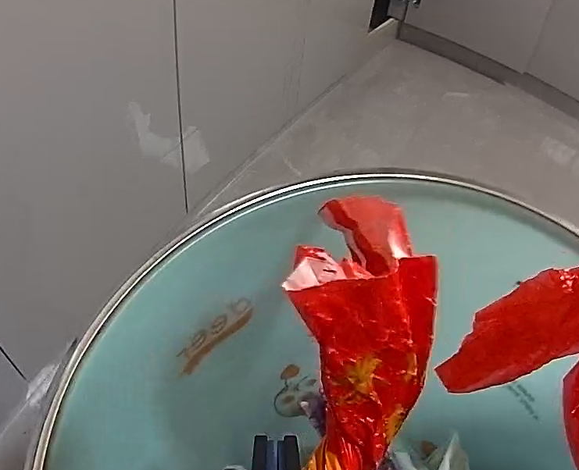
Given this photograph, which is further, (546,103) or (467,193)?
(546,103)

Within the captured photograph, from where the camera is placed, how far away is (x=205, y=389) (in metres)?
0.181

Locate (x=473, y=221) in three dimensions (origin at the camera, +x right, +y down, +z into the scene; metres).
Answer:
(0.071, -0.007, 0.177)

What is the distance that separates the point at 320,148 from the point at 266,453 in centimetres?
106.7

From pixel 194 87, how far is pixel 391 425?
65.2 centimetres

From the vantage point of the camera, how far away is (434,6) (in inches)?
59.18

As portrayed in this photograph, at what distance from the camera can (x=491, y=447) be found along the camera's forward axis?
224mm

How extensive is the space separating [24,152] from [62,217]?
0.121m

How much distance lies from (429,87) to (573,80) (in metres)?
0.537

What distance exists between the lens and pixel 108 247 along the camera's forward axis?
2.198 feet

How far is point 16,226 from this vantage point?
476mm

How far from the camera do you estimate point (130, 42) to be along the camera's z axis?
517 mm

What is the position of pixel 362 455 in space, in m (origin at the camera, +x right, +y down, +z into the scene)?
(0.020, 0.059, 0.119)

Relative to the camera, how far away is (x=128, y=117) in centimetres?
58.3

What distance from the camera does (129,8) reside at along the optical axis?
19.13 inches

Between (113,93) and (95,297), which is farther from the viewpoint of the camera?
(95,297)

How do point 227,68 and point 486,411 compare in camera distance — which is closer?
point 486,411
